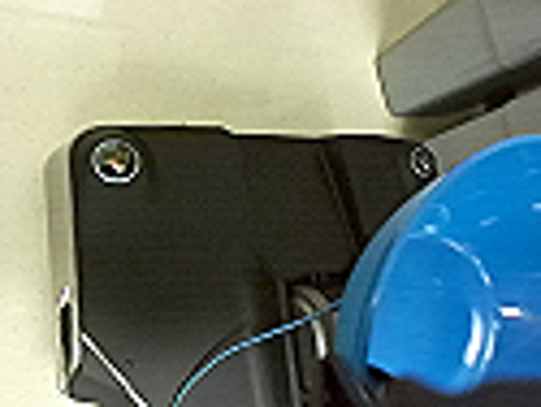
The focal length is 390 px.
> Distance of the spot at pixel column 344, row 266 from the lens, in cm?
61.4 centimetres
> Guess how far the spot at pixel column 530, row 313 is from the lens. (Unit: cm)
18.5 centimetres
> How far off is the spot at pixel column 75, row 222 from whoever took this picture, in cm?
44.8 centimetres
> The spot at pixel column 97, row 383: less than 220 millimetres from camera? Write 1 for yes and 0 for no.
0
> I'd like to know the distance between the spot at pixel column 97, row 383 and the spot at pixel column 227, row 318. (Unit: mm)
157 millimetres
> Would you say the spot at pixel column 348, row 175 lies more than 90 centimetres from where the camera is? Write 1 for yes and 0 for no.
0
